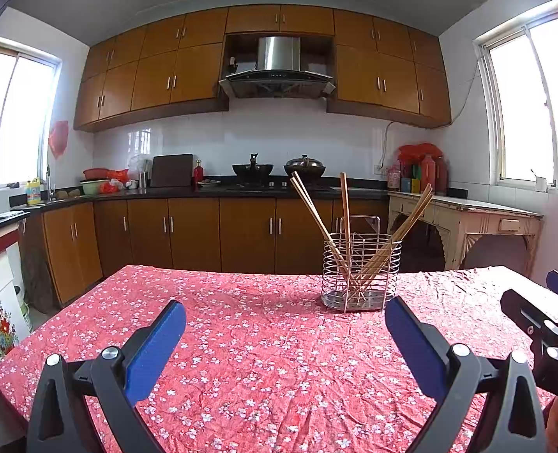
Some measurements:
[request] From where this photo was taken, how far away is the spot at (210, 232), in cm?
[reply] 156.1 cm
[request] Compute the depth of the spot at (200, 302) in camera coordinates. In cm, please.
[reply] 41.3 cm
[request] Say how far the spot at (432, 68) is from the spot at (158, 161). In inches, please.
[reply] 103.9 in
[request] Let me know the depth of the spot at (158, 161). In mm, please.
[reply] 1948 mm
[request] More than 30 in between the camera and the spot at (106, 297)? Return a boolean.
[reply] false
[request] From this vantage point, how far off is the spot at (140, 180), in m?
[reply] 1.944 m
